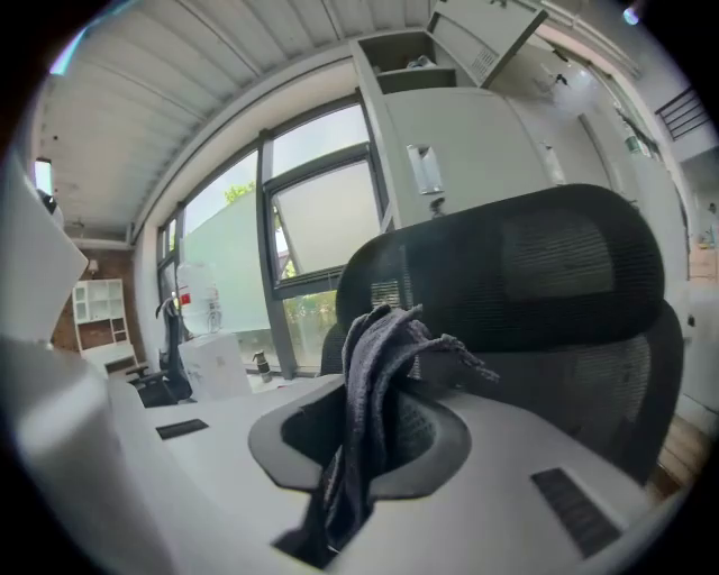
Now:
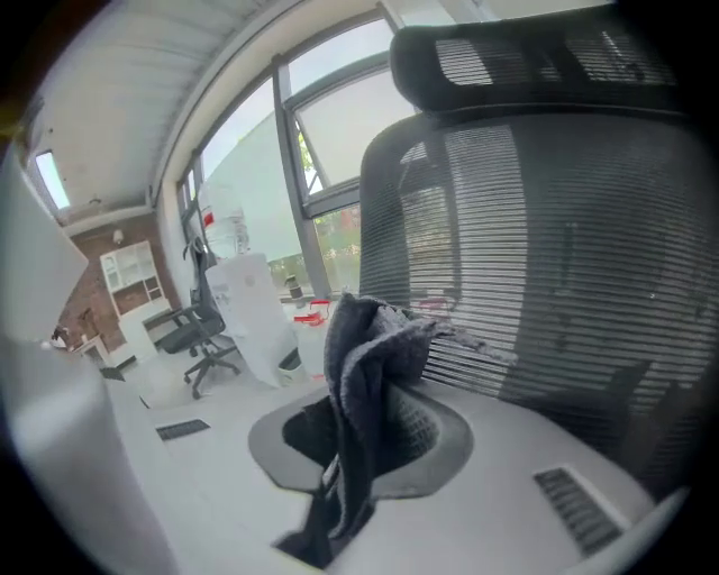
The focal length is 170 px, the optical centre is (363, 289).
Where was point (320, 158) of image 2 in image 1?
[294, 245]
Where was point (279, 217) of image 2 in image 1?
[251, 292]
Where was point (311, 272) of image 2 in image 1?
[279, 350]
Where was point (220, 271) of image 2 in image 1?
[194, 349]
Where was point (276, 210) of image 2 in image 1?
[250, 286]
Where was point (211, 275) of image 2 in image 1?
[184, 351]
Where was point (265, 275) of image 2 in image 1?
[235, 354]
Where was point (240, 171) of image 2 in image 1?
[220, 239]
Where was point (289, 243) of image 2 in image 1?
[259, 318]
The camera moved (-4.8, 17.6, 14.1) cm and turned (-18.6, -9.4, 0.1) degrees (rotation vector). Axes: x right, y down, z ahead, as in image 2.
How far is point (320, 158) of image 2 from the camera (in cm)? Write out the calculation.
In image 1: (294, 245)
Lens distortion: too large to triangulate
Depth: about 101.7 cm
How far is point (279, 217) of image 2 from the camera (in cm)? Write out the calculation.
In image 1: (251, 292)
Lens distortion: too large to triangulate
Depth: about 123.7 cm
